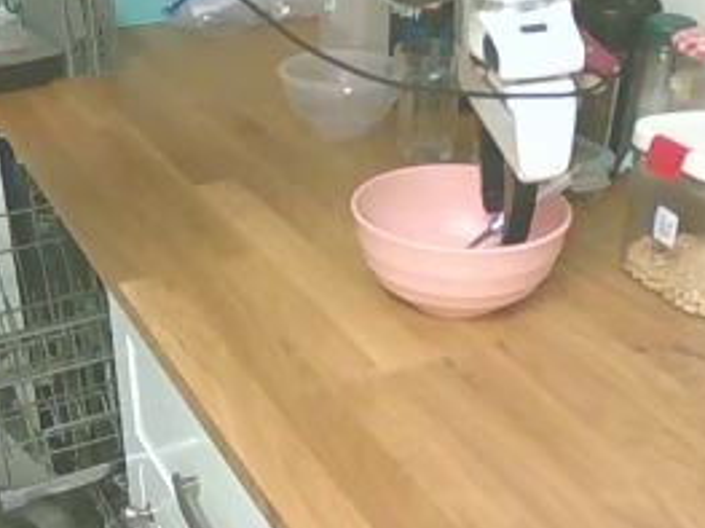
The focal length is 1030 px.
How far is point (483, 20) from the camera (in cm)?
77.2
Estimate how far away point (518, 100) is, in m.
0.754
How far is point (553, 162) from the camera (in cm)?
77.6
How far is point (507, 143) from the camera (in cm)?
80.6
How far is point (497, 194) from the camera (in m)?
0.944
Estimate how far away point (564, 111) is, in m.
0.758
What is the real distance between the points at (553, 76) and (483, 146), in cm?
16.8
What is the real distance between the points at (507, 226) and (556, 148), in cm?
11.2
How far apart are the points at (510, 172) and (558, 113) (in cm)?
8.8
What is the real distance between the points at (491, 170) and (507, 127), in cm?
13.0
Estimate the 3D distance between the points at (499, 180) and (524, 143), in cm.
17.1
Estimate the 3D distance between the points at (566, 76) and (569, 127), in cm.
3.7
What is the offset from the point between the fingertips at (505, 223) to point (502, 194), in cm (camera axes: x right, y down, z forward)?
0.2, -2.9, 2.4
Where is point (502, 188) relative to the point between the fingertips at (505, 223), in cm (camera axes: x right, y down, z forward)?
0.2, -3.4, 2.1
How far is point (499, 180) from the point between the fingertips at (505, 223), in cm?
4.3
